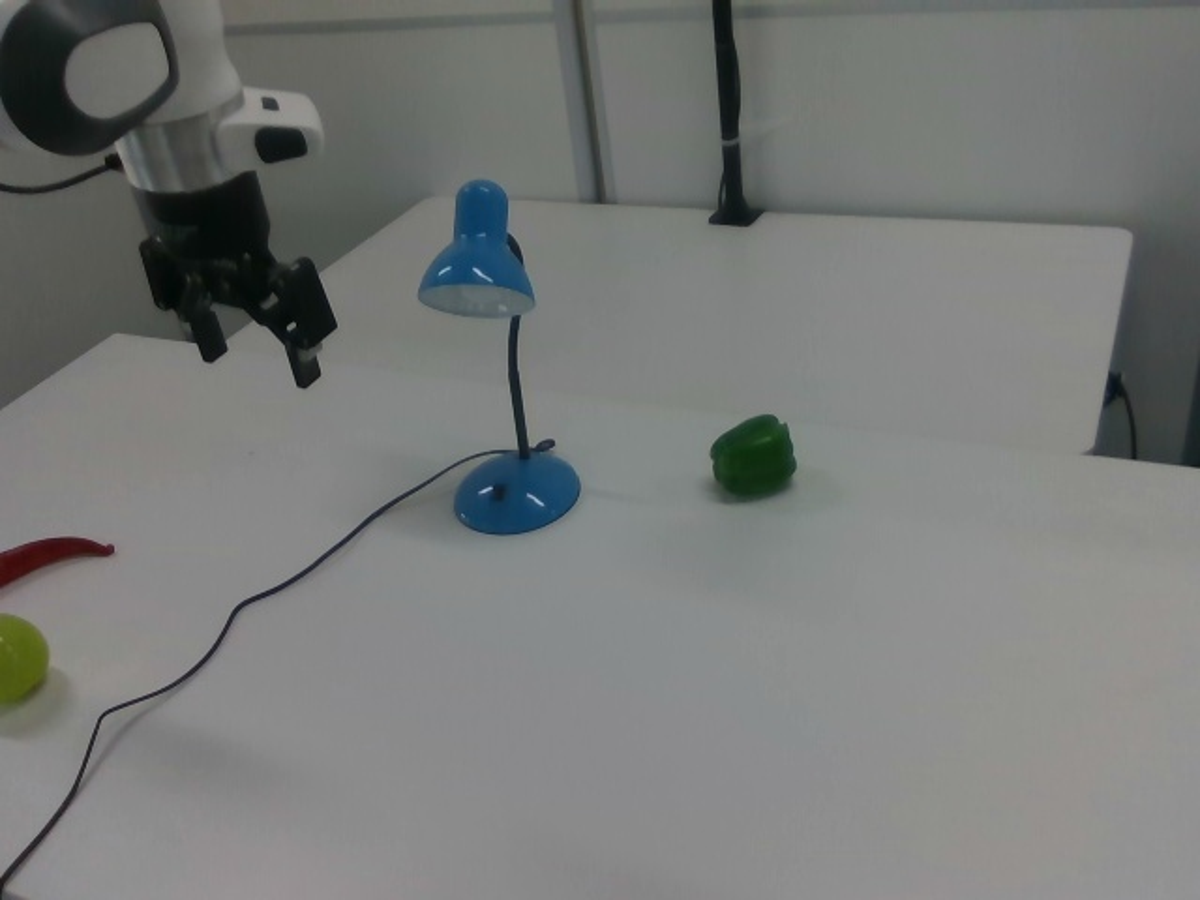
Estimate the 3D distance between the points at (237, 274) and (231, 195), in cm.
6.5
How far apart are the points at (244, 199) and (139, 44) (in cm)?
14.1
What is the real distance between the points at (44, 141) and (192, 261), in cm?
15.7
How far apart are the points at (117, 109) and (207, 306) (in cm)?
24.9
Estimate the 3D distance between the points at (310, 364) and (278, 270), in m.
0.079
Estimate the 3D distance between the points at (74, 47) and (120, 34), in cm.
3.0
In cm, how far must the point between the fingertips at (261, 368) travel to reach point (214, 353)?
4.3
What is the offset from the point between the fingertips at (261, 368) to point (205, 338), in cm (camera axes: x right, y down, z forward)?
-4.3, -2.3, -0.1
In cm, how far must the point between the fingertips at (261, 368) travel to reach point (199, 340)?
5.1
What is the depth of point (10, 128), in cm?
61.7
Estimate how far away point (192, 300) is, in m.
0.834
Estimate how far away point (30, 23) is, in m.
0.595
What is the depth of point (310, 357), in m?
0.835
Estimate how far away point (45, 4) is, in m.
0.601
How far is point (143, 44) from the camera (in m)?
0.641
